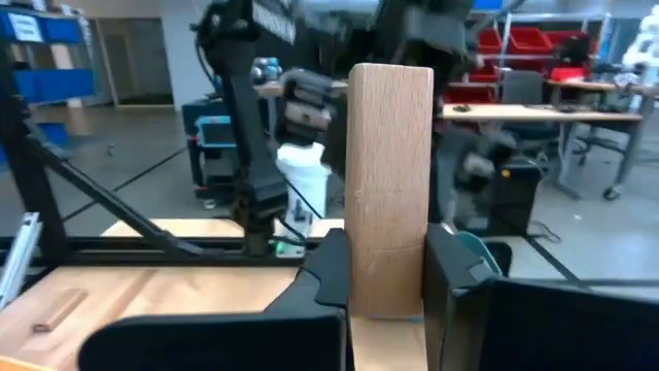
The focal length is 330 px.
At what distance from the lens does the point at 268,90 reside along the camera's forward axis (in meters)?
2.539

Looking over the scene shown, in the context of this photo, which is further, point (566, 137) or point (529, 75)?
point (529, 75)

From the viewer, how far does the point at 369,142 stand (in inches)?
3.88

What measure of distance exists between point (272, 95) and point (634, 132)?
119.46 inches

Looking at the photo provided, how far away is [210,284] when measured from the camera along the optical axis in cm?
54.5

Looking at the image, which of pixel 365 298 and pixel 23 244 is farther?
pixel 23 244

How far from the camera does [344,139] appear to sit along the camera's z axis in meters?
0.239

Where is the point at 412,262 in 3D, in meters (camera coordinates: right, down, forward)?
(0.025, 0.023, 0.103)

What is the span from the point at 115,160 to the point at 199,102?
188.2cm

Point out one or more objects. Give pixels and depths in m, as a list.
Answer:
- held tan block [389, 186]: 0.101 m

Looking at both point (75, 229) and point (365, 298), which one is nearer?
point (365, 298)

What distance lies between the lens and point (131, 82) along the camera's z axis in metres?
5.124

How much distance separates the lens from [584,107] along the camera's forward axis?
309.8 centimetres

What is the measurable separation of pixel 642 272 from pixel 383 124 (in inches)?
106.04

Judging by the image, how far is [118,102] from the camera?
5202 mm

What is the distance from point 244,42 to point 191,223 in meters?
0.428

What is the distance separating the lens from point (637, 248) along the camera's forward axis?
222.3cm

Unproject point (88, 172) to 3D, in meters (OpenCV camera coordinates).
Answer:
(-2.462, -0.148, 3.336)
